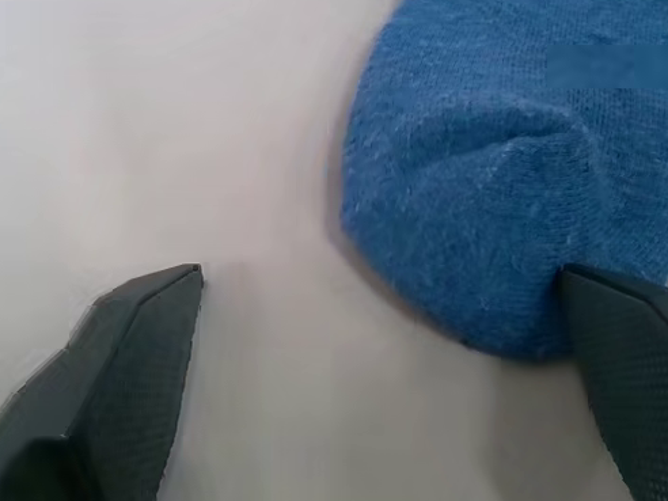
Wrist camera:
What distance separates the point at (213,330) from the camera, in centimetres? 9.7 centimetres
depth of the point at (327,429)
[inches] 3.5 inches
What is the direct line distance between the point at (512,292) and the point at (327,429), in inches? 1.6 inches
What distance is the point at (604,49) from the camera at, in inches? 4.8 inches
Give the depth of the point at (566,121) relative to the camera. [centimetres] 9.9 centimetres
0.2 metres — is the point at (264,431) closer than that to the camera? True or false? true
